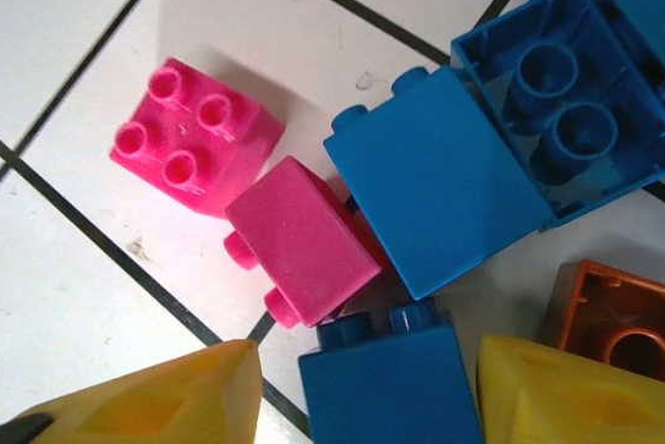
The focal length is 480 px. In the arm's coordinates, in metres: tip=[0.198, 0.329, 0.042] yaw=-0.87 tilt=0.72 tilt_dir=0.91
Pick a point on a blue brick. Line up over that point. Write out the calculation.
Blue brick: pixel (386, 401)
Going straight down, the gripper lands at: (366, 363)
Offset right in the image ≈ 0.003 m
Offset up in the image ≈ -0.007 m
Image right, in the arm's axes = (cos(yaw), sin(yaw)) = (cos(-0.87), sin(-0.87)) = (0.645, -0.764)
Image up, in the arm's axes = (-sin(yaw), cos(yaw)) = (0.764, 0.645)
Move = offset right × image right + offset up × image up = 0.003 × (0.645, -0.764) + (-0.007) × (0.764, 0.645) = (-0.003, -0.007) m
New position = tip + move = (0.198, 0.329) + (-0.003, -0.007) = (0.195, 0.322) m
Distance to move = √((-0.003)² + (-0.007)²) = 0.008 m
Already lined up (within 0.02 m)? 0.008 < 0.02, so yes
